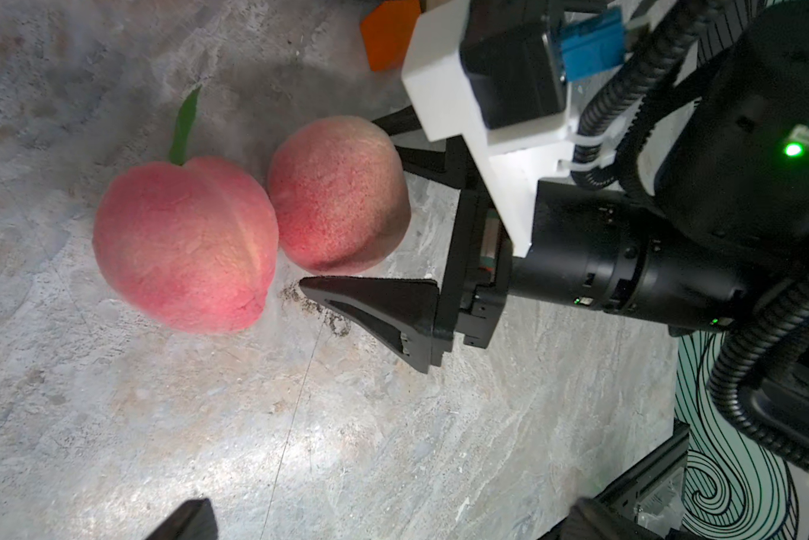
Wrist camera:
<question>If the paler peach located at 338,194 slid steadily leftward across the picture while the leafed peach located at 184,244 stayed put, would their side-to-side gap shrink at first?</question>
<answer>yes</answer>
<question>If the paler peach located at 338,194 is towed to the left on screen, is it being pulled toward the leafed peach located at 184,244?</question>
<answer>yes</answer>
